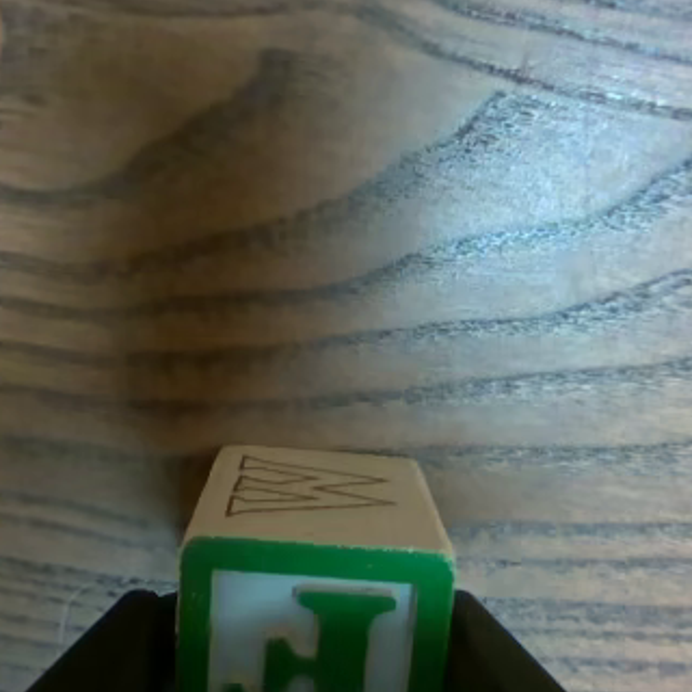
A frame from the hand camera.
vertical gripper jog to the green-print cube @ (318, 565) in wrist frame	21 millimeters up
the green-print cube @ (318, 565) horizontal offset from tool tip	5 millimeters to the right
